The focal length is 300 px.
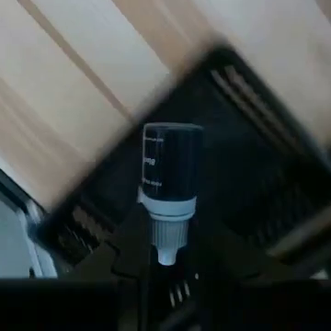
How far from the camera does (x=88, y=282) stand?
0.114ft

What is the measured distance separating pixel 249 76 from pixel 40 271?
0.654 feet

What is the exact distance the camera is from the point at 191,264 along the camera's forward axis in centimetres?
9.2

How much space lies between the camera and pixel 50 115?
204 mm

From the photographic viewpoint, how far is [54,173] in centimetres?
21.9

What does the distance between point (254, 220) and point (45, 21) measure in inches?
7.39

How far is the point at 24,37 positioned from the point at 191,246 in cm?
17.5

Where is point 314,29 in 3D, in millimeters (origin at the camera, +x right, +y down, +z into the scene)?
(91, -84, 191)

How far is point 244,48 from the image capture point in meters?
0.194

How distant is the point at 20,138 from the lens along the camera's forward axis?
209 mm

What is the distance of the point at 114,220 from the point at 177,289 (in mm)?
68

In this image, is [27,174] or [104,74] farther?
[27,174]

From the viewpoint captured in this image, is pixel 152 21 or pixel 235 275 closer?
pixel 235 275

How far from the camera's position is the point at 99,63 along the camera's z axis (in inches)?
7.64

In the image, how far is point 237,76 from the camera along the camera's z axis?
19.9 centimetres

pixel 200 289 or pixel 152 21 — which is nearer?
pixel 200 289

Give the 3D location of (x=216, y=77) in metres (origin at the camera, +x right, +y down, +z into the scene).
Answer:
(0.033, -0.057, 0.199)

